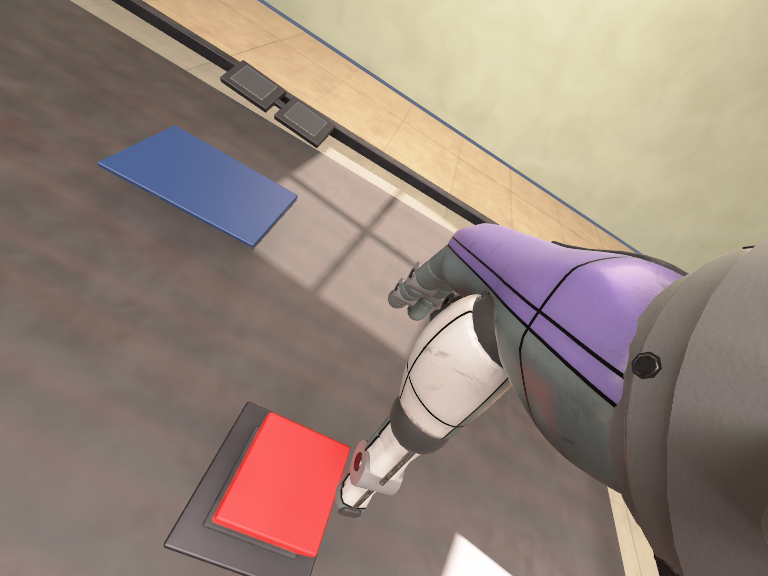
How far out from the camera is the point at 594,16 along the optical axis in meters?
2.49

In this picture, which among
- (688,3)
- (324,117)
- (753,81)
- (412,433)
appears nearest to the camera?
(412,433)

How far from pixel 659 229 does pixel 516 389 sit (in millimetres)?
4596

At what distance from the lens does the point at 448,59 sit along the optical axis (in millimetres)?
2913

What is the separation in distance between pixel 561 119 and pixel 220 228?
3598 mm

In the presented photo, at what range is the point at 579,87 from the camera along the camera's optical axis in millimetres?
2813

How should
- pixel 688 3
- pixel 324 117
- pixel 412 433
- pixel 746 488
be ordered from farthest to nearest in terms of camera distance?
pixel 688 3 > pixel 324 117 > pixel 412 433 > pixel 746 488

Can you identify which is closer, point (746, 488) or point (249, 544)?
point (746, 488)

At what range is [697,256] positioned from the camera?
3583 millimetres

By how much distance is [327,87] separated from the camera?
252.7 cm

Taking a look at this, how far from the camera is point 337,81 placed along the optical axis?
2673mm

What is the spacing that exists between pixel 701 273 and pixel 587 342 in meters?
0.02

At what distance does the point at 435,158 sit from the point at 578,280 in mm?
2859

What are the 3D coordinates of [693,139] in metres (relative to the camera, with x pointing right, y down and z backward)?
(2.807, -1.347, -2.863)

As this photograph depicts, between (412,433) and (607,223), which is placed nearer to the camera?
(412,433)

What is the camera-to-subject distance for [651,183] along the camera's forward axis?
3.19 m

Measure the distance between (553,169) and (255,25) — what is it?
10.082 feet

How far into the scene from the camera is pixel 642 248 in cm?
368.0

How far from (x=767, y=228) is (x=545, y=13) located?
10.250 ft

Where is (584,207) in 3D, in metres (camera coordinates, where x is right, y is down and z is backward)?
(2.239, -0.899, -3.525)

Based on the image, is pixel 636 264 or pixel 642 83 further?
pixel 642 83

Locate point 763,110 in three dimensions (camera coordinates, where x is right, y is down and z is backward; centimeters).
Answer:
(314.3, -147.0, -261.4)

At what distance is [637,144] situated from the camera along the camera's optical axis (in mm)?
2996
